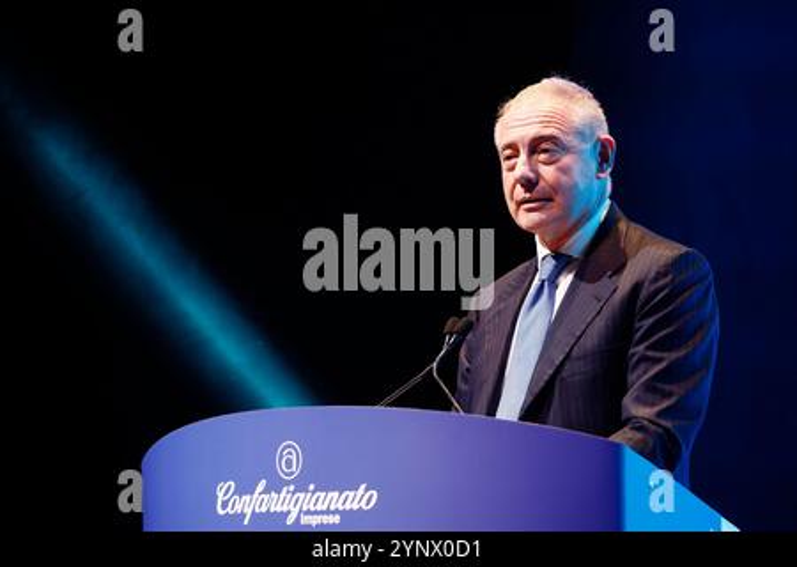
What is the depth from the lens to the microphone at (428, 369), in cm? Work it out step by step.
Edges: (461, 317), (461, 413)
True size across the view ≈ 21.8 cm
Size in the image = 413 − 317 = 96 px
Focal length ≈ 2720 px
Distance from the camera = focal length × true size ÷ size in the image = 2720 × 21.8 ÷ 96 = 617.7 cm
